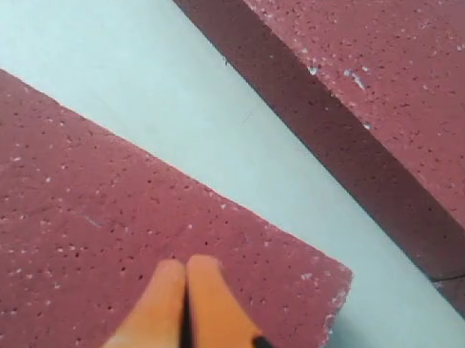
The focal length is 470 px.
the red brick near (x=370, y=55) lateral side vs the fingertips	right
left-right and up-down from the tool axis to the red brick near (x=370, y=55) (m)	right by 0.090, then up by 0.043
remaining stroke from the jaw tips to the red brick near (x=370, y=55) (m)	0.134
